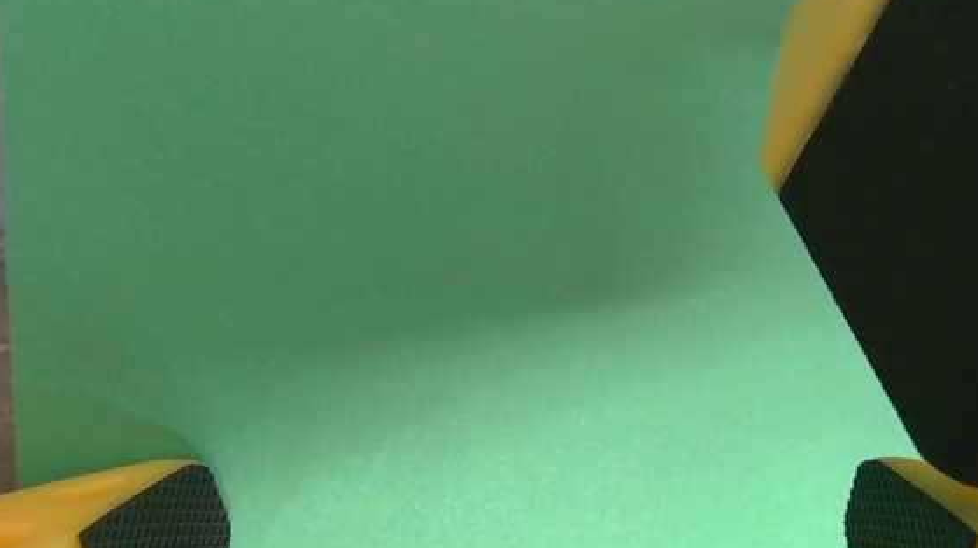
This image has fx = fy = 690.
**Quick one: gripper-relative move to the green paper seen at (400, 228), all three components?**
left by 1.8 cm / up by 3.1 cm / forward by 1.6 cm

